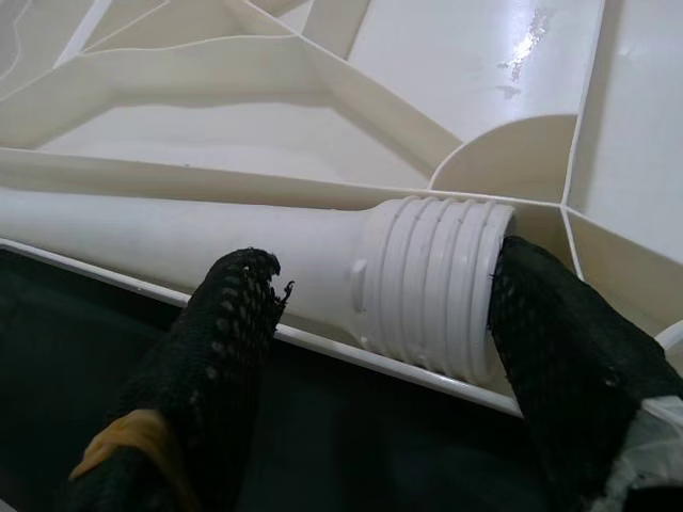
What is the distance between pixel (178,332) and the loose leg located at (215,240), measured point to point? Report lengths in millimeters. That's roughly 68 mm.
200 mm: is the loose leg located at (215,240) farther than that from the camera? Nope
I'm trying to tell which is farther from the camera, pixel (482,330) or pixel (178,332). My answer is pixel (482,330).
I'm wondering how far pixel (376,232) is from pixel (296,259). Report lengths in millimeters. 24 mm
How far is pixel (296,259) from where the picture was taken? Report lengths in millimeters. Roughly 112 mm.
